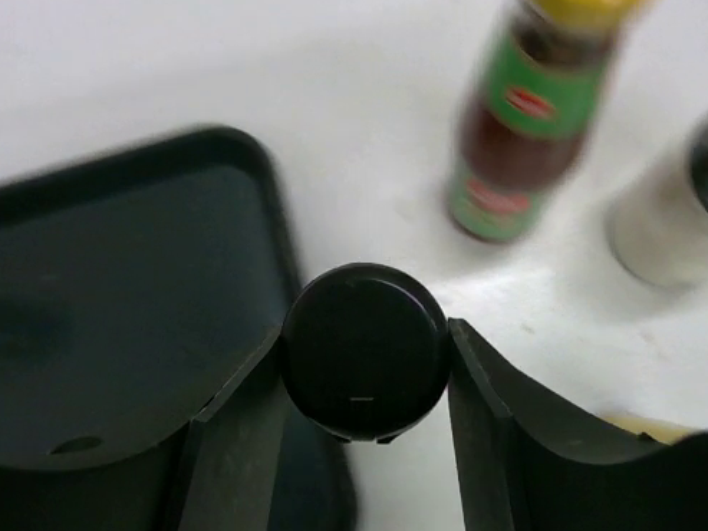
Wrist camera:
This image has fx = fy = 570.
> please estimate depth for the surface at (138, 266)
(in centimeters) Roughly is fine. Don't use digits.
thirty-two centimetres
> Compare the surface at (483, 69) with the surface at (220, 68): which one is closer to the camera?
the surface at (483, 69)
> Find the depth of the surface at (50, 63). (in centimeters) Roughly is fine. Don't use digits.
thirty-six centimetres
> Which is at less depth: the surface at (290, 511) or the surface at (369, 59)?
the surface at (290, 511)
